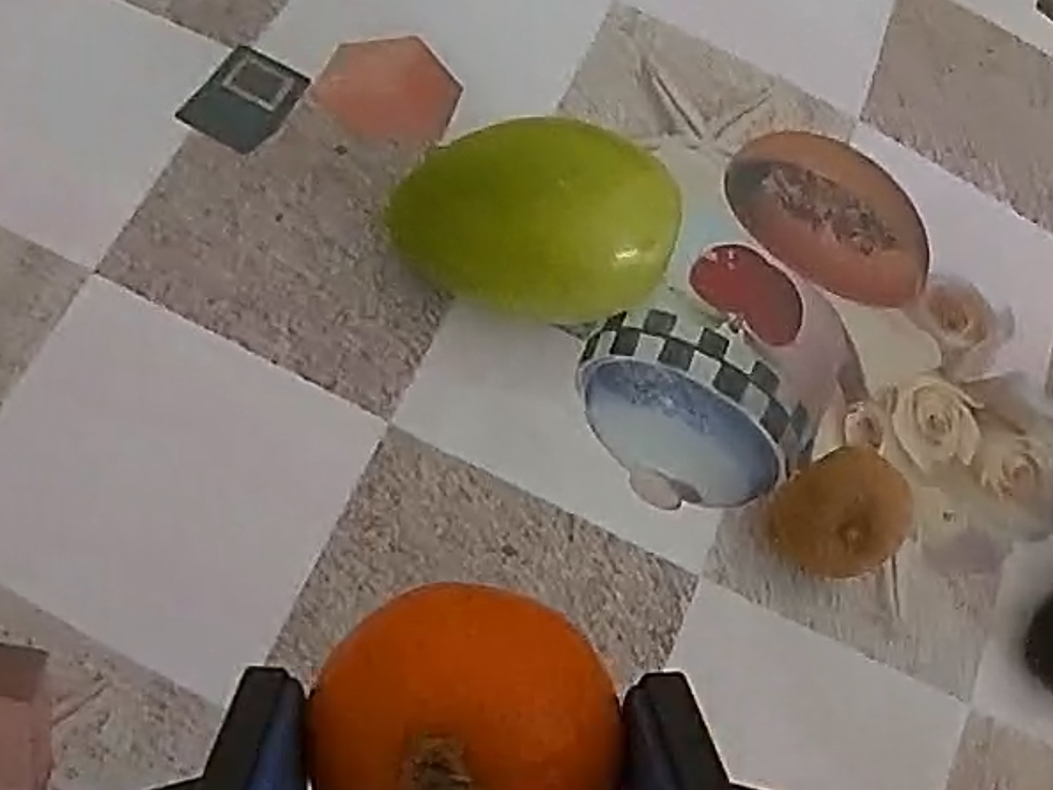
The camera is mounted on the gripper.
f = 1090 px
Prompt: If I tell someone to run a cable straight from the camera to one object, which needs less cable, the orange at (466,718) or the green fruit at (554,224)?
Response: The orange.

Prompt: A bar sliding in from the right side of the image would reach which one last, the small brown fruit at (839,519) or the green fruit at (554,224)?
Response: The green fruit.

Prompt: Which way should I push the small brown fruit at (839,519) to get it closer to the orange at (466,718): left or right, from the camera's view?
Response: Left.

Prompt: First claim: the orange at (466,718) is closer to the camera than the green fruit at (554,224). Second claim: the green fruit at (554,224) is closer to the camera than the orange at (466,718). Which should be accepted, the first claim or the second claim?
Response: The first claim.

